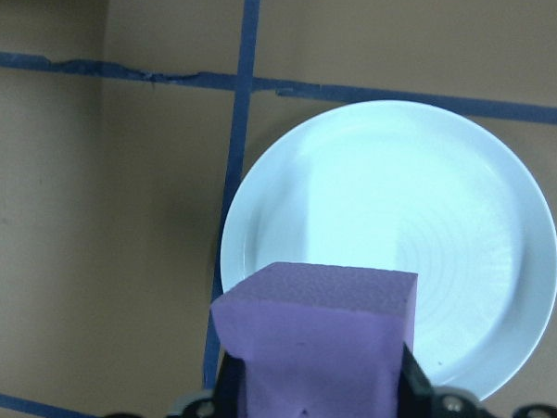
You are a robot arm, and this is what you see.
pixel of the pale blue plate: (401, 220)
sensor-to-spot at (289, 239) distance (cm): 26.7
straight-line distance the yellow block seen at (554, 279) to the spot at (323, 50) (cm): not in the image
